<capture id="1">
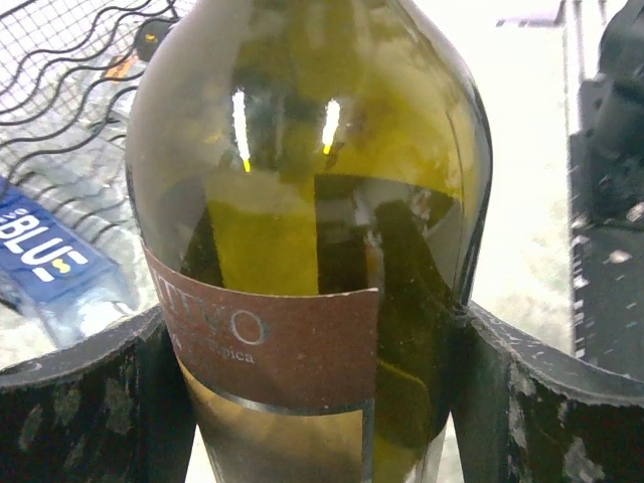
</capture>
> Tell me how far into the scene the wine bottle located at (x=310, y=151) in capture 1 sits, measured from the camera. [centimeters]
approx. 6.2 centimeters
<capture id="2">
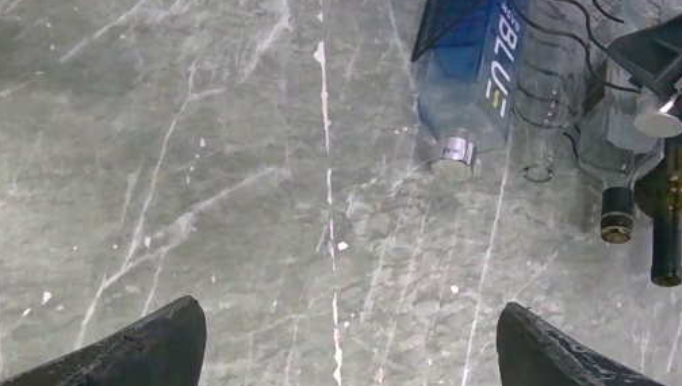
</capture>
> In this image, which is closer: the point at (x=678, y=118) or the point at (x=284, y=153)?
the point at (x=678, y=118)
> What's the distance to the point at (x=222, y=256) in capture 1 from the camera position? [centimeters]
approx. 6.8 centimeters
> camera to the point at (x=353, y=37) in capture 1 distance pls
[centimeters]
approx. 6.2 centimeters
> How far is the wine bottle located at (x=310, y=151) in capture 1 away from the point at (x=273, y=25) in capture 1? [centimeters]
approx. 1.9 centimeters
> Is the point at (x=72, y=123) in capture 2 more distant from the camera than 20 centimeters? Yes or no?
yes
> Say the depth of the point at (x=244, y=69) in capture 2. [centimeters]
approx. 46.0 centimeters
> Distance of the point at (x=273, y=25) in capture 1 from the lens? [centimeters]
approx. 6.2 centimeters
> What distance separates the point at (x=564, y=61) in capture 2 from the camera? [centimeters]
approx. 65.9 centimeters
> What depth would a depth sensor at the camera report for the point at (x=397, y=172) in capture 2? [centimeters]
approx. 50.3 centimeters
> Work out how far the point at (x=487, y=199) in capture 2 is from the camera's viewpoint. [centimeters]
approx. 54.6 centimeters
